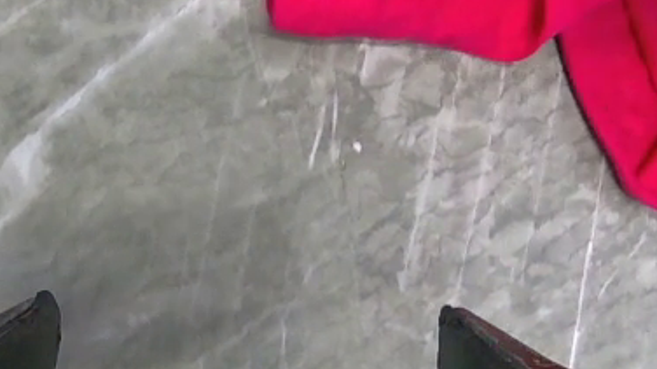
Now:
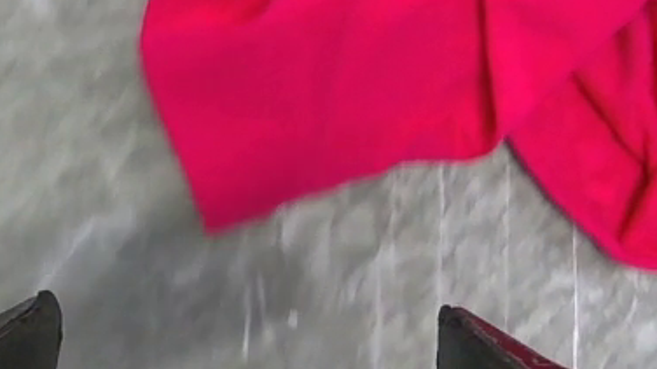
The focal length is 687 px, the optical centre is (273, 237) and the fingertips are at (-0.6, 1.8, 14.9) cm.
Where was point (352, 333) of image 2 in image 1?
[405, 175]
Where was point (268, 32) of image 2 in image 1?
out of view
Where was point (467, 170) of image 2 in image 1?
[526, 66]
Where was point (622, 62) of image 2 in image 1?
out of view
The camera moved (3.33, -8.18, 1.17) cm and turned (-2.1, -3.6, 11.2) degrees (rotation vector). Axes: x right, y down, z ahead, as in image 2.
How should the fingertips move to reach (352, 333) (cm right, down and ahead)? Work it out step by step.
In image 1: (405, 175)
Lens distortion: small
Without the rotation = (405, 175) rotated by (2.1, 3.6, -11.2) degrees = (433, 119)
Parallax in y = 119 - 333 = -214 px
Pixels from centre = 119 - 237 = -118 px
Depth = (focal length * move down - pixels from centre * move ahead) / parallax = (687 * (-8.18) - (-118) * 1.17) / (-214) = (-5619.66 - (-138.06)) / (-214) = -5481.6 / (-214) = 25.6 cm
Right of the camera = (x - centre x) * depth / focal length = (352 - 273) * 25.6 / 687 = 2.9 cm
Down from the camera = (y - centre y) * depth / focal length = (333 - 237) * 25.6 / 687 = 3.6 cm
From the fingertips = (right, down, depth) - fingertips = (2.9, 3.6, 25.6) - (-0.6, 1.8, 14.9) = (3.5, 1.8, 10.7) cm
Is that point where the fingertips would close? no
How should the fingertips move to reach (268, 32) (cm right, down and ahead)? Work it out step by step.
In image 1: out of view, so can't triangulate
Depth ≈ 22.3 cm
Right of the camera = (x - centre x) * depth / focal length = (268 - 273) * 22.3 / 687 = -0.2 cm
Down from the camera = (y - centre y) * depth / focal length = (32 - 237) * 22.3 / 687 = -6.7 cm
From the fingertips = (right, down, depth) - fingertips = (-0.2, -6.7, 22.3) - (-0.6, 1.8, 14.9) = (0.4, -8.5, 7.4) cm
Is that point where the fingertips would close? no
